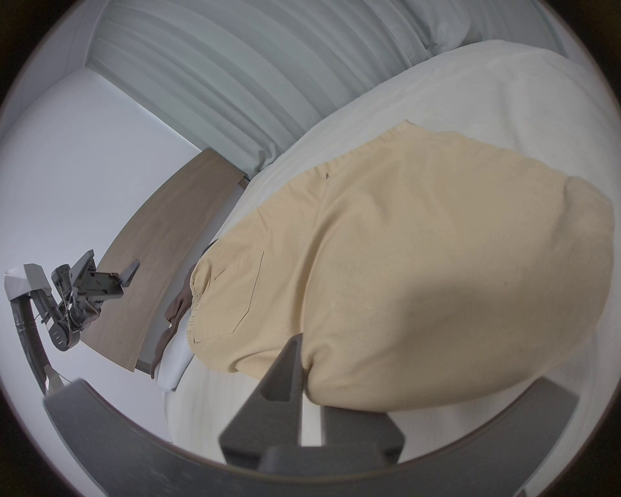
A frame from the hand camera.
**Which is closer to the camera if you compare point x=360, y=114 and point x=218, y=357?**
point x=218, y=357

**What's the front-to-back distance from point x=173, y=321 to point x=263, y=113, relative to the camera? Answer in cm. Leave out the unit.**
48.7

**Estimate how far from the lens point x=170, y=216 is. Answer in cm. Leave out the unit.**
80.4

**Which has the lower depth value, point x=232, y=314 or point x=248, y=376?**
point x=248, y=376

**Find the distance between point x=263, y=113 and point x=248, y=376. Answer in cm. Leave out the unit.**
129.0

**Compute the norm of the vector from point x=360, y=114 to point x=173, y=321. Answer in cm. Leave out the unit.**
85.0

